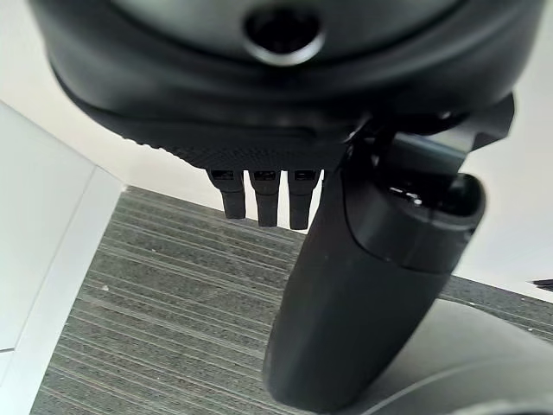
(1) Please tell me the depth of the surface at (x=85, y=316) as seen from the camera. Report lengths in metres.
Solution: 0.51 metres or so.
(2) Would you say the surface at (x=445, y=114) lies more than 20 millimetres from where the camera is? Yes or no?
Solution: yes
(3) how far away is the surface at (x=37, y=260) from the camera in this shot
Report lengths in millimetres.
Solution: It's about 442 millimetres away.
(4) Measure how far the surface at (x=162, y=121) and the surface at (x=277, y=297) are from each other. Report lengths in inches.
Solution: About 20 inches apart.
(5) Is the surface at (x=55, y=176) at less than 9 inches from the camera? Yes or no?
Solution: no
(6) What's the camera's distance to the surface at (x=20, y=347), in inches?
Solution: 18 inches or so.
